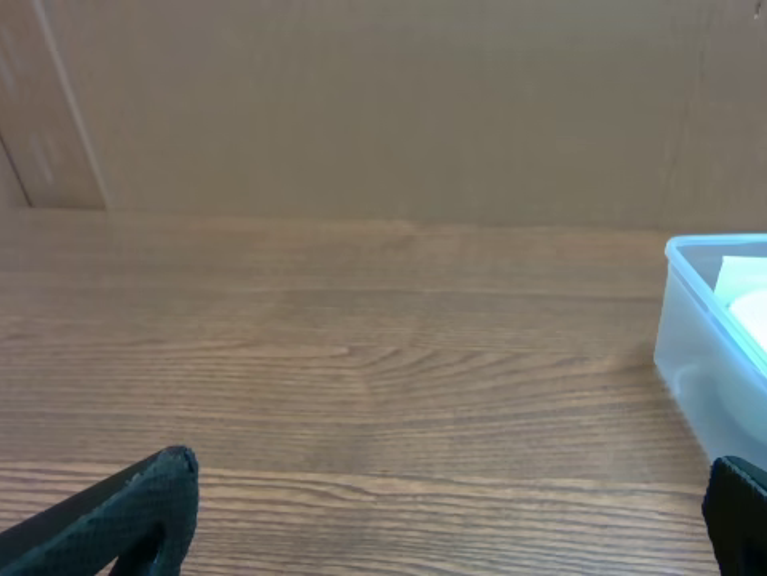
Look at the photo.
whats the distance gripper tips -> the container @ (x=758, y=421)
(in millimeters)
About 225mm straight-line.
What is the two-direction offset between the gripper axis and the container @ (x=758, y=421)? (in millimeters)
It's 152mm right and 101mm down.
